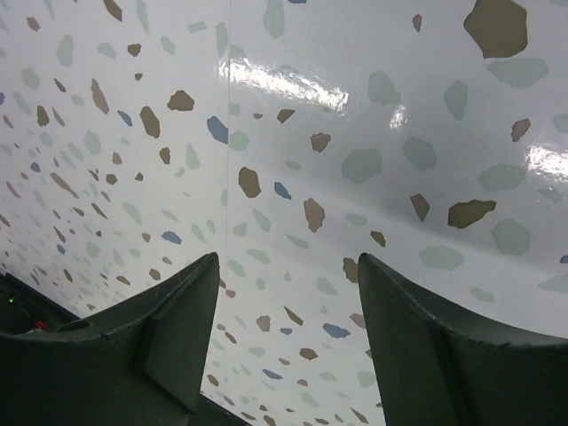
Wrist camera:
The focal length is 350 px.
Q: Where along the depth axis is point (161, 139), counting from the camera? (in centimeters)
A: 20.8
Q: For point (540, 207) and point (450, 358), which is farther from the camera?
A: point (540, 207)
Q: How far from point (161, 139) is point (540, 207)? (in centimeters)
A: 19.4
